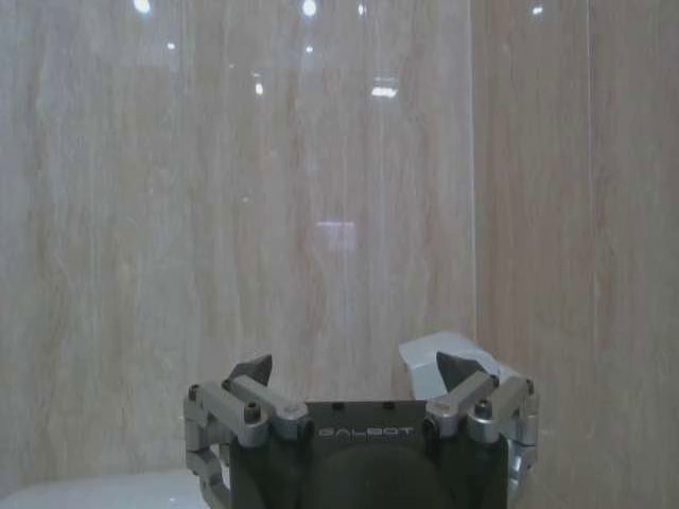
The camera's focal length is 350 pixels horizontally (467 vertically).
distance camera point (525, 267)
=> It's 450 mm away.
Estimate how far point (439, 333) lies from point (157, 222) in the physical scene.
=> Close to 442 mm.
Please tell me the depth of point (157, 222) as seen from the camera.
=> Estimated at 523 mm.
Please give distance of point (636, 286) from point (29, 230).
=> About 745 mm, straight-line.
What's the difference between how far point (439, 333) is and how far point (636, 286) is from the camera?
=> It's 224 mm farther away.
